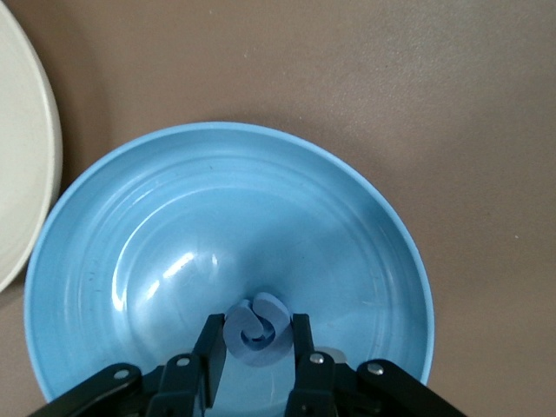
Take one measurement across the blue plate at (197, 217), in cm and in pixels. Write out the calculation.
Actual size ≈ 18.2 cm
Opposite edges: (29, 266), (415, 247)
Size in pixels = √((415 - 29)² + (266 - 247)²) = 386 px
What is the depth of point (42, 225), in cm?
15.9
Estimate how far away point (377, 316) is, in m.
0.174
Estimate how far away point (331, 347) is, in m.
0.182
